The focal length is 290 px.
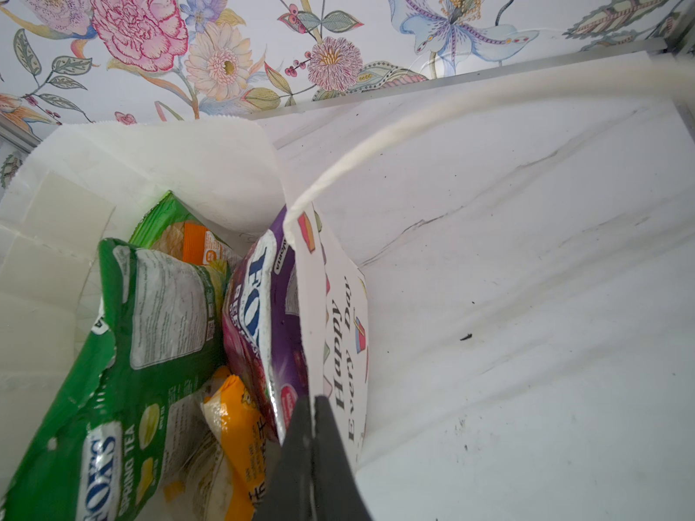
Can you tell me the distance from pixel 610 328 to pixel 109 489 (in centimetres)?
40.3

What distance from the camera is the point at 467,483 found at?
0.29 metres

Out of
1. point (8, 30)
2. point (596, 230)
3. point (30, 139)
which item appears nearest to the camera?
point (596, 230)

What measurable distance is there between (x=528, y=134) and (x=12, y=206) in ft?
1.70

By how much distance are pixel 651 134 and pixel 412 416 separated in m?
0.41

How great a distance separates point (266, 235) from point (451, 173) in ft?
1.09

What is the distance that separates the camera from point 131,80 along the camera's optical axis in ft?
1.53

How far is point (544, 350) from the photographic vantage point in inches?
12.54

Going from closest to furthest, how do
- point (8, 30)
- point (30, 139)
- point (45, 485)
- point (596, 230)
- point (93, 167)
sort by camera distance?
point (45, 485) < point (93, 167) < point (596, 230) < point (8, 30) < point (30, 139)

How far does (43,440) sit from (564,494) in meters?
0.37

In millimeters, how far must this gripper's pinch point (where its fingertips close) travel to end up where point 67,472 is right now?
94

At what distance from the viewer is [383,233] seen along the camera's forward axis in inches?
15.24

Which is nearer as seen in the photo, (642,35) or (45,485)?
(45,485)

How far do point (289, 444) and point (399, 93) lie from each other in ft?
1.67

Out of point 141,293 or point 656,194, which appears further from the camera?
point 656,194

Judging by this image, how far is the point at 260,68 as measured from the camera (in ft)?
1.52

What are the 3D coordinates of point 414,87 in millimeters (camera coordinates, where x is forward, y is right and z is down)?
(479, 104, -262)

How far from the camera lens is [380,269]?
37.1 cm

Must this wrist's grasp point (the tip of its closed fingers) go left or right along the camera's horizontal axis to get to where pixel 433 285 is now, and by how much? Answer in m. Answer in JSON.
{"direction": "right", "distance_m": 0.108}

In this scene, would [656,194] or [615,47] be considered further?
[615,47]

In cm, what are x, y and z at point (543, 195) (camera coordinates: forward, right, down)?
(37.3, 22.6, -7.3)

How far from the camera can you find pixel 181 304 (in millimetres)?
149

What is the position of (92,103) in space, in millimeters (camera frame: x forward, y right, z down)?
(505, -506, -290)

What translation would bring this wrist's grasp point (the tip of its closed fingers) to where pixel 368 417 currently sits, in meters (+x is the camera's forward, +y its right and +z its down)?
(0.221, 0.031, 0.105)

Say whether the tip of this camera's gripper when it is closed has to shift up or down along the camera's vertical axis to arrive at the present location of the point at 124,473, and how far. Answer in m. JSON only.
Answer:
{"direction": "down", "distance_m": 0.036}

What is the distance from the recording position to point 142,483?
0.12m

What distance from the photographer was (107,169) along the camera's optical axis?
17.6cm
